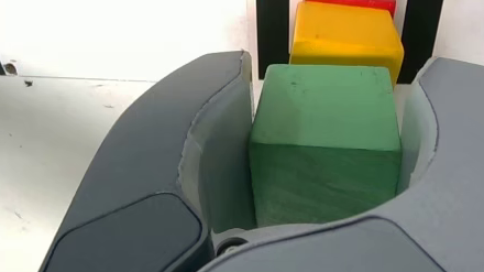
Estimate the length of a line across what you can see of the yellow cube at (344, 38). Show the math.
True span ≈ 4.1 cm
Opposite edges: (295, 28), (403, 50)
Span in the image = sqrt((403 - 295)^2 + (50 - 28)^2) = 110 px
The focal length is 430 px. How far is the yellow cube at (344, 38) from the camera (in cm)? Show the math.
Depth = focal length * true span / span in the image = 430 * 4.1 / 110 = 16.0 cm
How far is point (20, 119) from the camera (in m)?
0.30
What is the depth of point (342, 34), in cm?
16.3
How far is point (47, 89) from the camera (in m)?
0.29
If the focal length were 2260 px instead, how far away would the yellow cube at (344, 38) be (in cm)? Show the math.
Depth = focal length * true span / span in the image = 2260 * 4.1 / 110 = 84.2 cm
